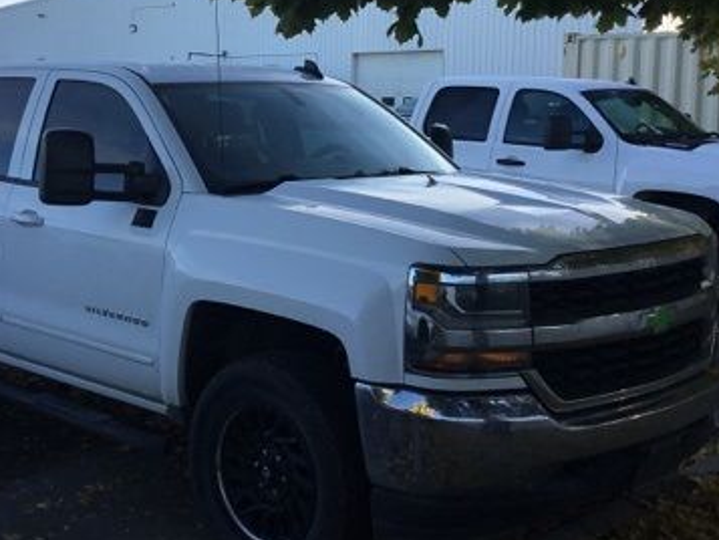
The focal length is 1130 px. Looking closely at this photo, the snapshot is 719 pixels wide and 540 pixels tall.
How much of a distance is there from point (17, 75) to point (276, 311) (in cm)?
238

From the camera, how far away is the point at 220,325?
4.43m

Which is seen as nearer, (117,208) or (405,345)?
(405,345)

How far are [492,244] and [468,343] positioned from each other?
35 cm

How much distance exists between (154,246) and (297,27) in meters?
1.07

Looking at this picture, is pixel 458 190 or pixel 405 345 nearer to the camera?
pixel 405 345

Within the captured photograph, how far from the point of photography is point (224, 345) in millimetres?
4459

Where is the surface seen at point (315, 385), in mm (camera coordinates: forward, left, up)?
(3953, 156, -402)

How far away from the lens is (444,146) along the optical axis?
6248 millimetres

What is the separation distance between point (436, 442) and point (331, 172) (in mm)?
1638

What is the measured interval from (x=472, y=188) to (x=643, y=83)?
10.3 meters

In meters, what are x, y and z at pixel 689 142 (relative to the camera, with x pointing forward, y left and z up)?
(9.51, -2.73, 1.07)

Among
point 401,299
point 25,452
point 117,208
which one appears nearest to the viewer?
point 401,299

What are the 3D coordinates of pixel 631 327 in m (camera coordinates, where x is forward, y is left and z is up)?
(4.05, -0.95, -0.20)

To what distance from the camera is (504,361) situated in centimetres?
370

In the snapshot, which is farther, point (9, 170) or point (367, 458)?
point (9, 170)

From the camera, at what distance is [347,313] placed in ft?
12.3

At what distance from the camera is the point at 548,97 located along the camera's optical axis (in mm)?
9873

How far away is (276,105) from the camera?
514cm

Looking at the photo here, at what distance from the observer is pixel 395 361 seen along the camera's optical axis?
12.0ft

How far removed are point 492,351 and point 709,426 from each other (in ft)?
4.27

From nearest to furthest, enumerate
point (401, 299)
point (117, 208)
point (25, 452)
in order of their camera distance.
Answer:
point (401, 299), point (117, 208), point (25, 452)

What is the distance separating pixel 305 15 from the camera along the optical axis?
452 cm
